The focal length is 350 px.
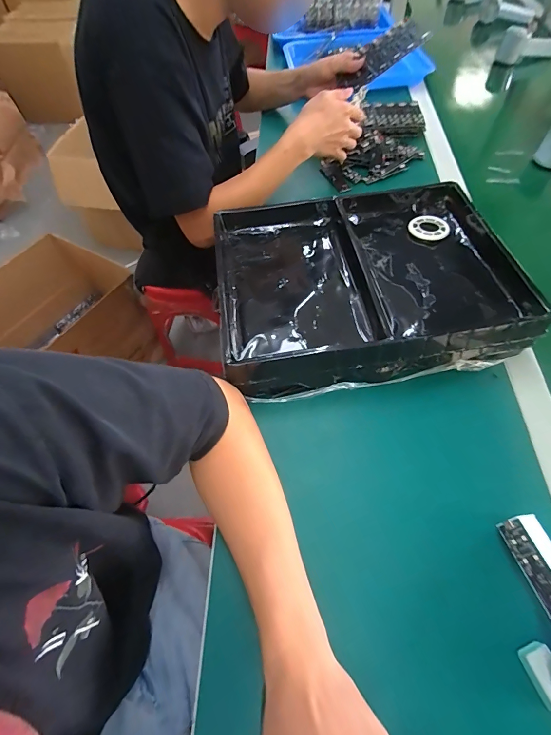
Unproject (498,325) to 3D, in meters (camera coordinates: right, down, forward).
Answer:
(0.244, -0.046, 0.377)

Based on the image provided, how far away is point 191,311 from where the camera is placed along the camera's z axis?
944mm

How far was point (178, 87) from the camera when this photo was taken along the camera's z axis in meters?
0.499

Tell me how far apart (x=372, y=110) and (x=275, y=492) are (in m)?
0.794

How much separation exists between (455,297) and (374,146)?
40.8cm

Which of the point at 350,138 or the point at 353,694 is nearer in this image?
the point at 353,694

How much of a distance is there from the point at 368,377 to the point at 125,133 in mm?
592

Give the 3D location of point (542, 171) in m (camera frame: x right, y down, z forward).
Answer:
(0.518, -0.380, 0.657)

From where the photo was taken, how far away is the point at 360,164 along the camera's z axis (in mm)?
652

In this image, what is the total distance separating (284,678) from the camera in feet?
0.853

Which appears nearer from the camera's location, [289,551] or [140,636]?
[289,551]

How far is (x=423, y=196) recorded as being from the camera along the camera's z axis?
0.534 meters

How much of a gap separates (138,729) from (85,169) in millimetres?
1679

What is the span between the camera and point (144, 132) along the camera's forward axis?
59.1cm

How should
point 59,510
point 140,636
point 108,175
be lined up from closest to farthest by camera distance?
point 59,510, point 140,636, point 108,175

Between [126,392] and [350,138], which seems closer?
[126,392]

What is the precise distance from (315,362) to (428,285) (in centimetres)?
19.4

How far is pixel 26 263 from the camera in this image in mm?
1149

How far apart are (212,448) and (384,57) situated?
713mm

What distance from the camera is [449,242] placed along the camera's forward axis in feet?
1.614

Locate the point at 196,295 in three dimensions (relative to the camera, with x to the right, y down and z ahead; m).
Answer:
(-0.206, -0.190, 0.911)

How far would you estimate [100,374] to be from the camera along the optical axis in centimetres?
23.9

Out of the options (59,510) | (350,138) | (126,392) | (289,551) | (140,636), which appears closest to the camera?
(59,510)
